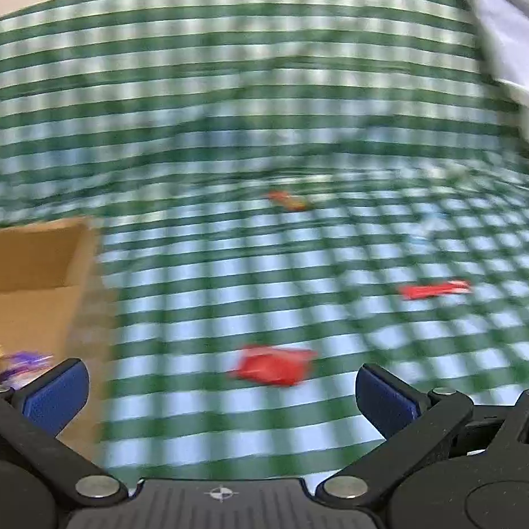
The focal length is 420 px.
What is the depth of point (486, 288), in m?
0.498
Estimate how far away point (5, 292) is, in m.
0.553
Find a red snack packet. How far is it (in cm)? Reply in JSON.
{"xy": [272, 365], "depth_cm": 43.6}
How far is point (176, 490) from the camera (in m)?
0.056
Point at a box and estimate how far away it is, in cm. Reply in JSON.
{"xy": [1, 254], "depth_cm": 52.1}
